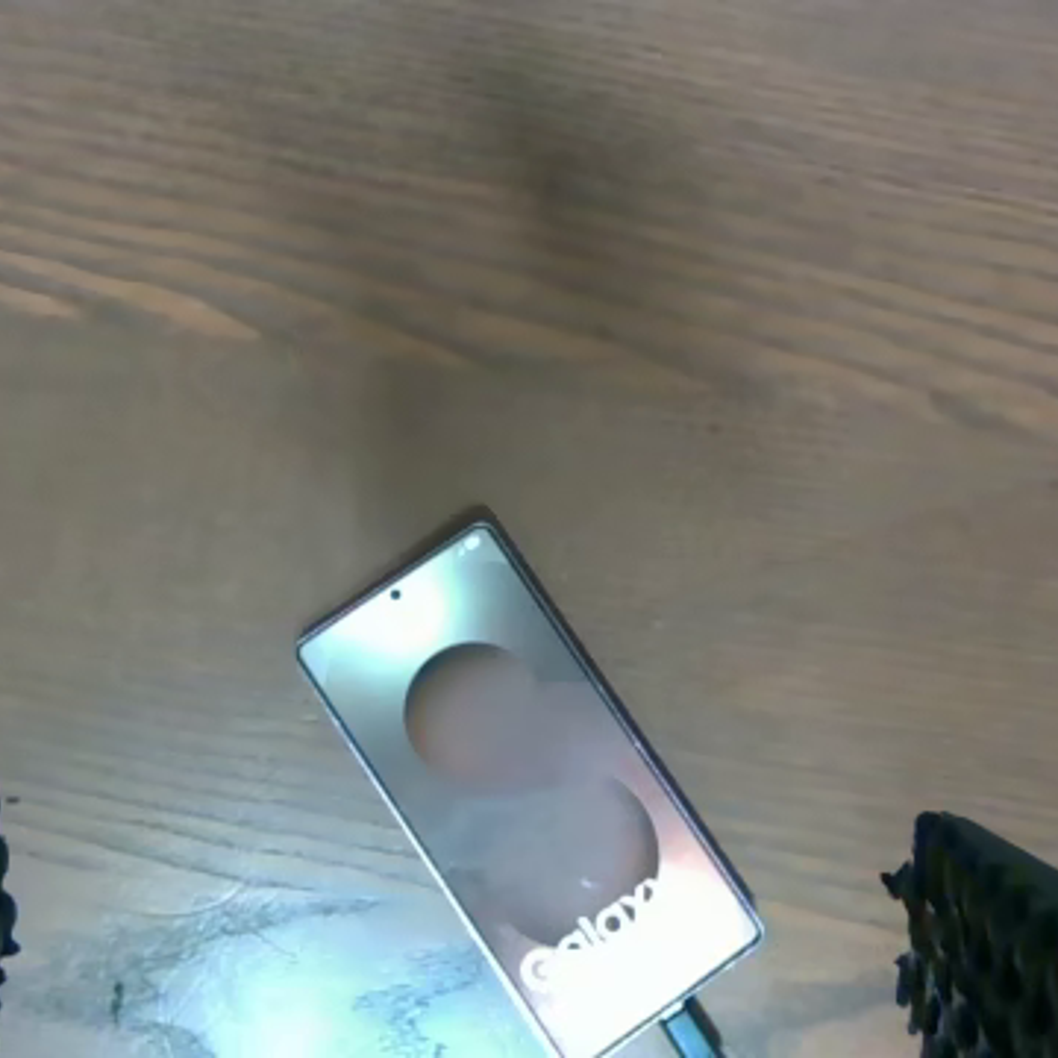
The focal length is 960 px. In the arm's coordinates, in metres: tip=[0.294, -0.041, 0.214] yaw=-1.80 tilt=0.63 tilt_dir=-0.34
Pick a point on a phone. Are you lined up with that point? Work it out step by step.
Phone: pixel (580, 868)
Spot straight below the gripper: (423, 749)
Gap right in the picture ~ 0.051 m
Gap up in the picture ~ -0.037 m
Picture right, in the arm's axes = (cos(yaw), sin(yaw)) = (cos(-1.80), sin(-1.80)) = (-0.227, -0.974)
Picture up, in the arm's axes = (-sin(yaw), cos(yaw)) = (0.974, -0.227)
Move = gap right * picture right + gap up * picture up = 0.051 * (-0.227, -0.974) + (-0.037) * (0.974, -0.227) = (-0.048, -0.041) m
New position = tip + move = (0.294, -0.041) + (-0.048, -0.041) = (0.246, -0.082) m
Length of the move = sqrt((-0.048)**2 + (-0.041)**2) = 0.063 m
Lined up (within 0.02 m)? 0.063 >= 0.02, so no
